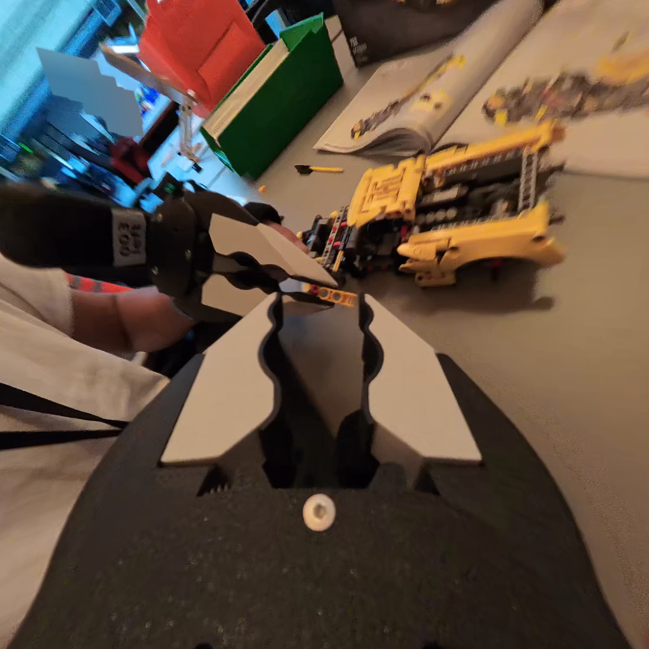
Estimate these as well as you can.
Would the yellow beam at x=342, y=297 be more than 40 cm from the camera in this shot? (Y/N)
N.
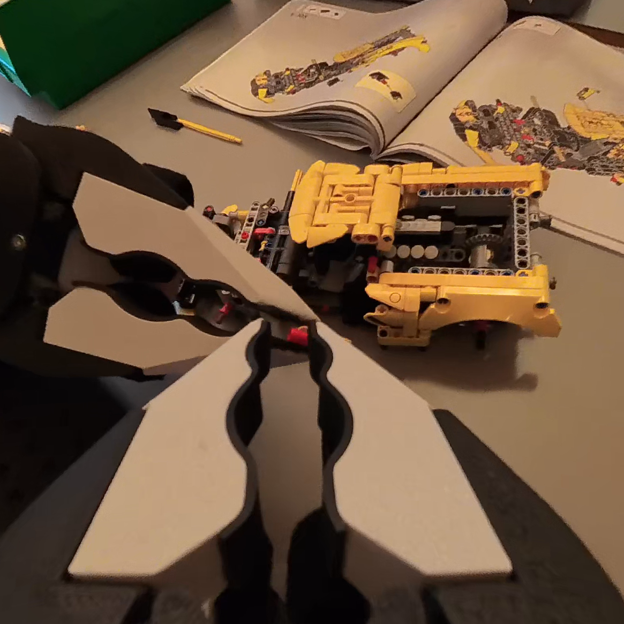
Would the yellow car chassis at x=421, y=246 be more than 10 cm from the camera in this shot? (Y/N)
Y.
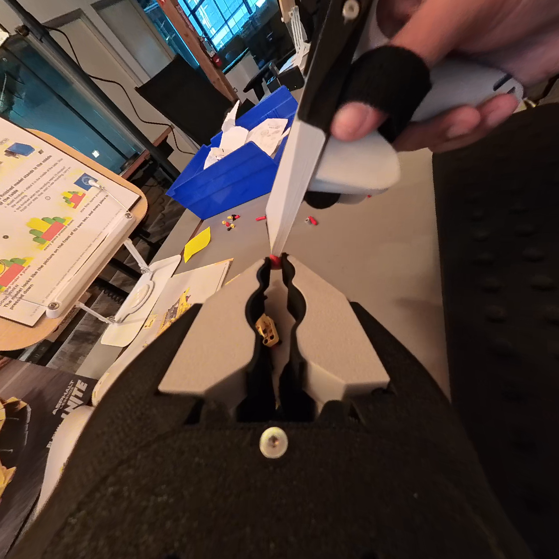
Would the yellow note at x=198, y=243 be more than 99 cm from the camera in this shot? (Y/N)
N.
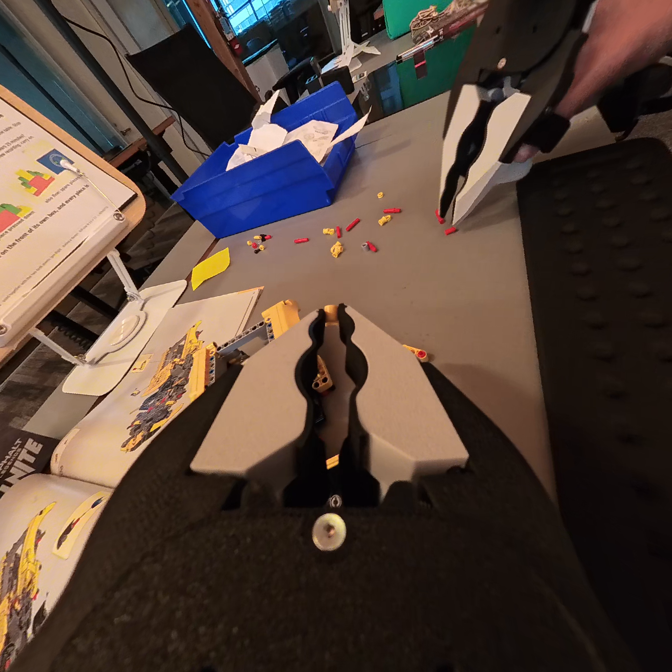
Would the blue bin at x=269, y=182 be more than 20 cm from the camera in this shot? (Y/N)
Y.
